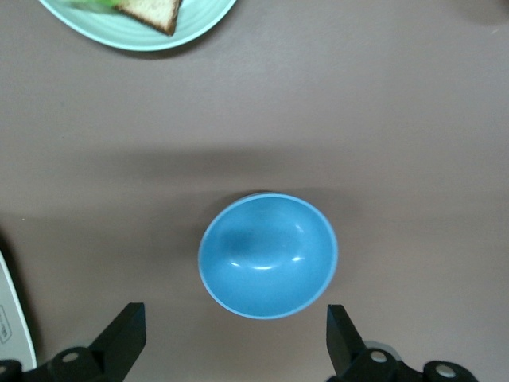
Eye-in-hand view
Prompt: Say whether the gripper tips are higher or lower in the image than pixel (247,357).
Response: higher

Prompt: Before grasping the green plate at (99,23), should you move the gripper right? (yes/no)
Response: no

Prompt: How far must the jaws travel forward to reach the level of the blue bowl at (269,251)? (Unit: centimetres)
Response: about 17.8 cm

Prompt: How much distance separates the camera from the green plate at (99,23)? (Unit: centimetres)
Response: about 26.2 cm

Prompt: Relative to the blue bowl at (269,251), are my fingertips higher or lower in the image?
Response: lower

